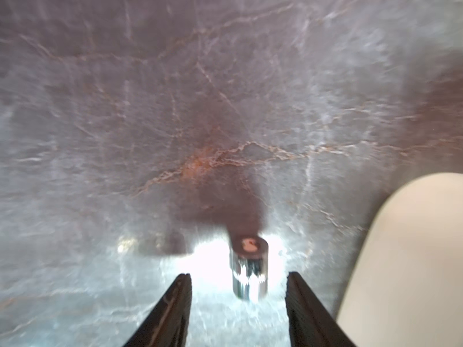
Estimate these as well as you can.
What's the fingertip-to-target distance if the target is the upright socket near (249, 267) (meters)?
0.009 m
